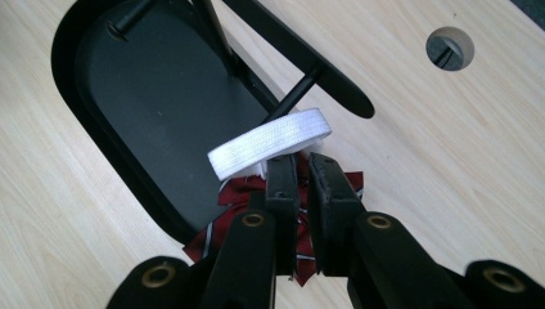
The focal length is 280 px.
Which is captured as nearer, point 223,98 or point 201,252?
point 201,252

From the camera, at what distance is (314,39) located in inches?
11.58

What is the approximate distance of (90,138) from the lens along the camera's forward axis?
289 mm

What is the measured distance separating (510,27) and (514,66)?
0.139 feet

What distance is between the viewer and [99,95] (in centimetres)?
29.3

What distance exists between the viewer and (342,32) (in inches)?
11.58

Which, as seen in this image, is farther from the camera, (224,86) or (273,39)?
(224,86)

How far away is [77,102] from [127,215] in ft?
0.427

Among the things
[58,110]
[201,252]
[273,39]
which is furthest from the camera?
[58,110]

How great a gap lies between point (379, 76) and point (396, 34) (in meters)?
0.051

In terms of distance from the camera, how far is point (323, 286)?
0.261m

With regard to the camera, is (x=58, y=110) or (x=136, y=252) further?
(x=58, y=110)

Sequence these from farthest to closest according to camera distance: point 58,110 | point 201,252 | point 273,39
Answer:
point 58,110 → point 201,252 → point 273,39

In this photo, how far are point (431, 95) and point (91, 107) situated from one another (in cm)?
35.1

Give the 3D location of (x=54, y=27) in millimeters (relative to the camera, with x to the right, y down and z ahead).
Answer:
(-242, -141, 309)

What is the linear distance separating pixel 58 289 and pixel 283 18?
354 mm

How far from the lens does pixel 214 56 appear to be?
0.957ft

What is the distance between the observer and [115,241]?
273 millimetres

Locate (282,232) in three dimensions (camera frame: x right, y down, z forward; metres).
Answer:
(0.003, 0.021, 0.076)

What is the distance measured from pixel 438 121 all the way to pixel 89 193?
360 millimetres

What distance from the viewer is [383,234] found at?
6.3cm

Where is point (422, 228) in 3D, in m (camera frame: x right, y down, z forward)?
(0.143, 0.071, 0.265)

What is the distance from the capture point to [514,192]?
267 mm
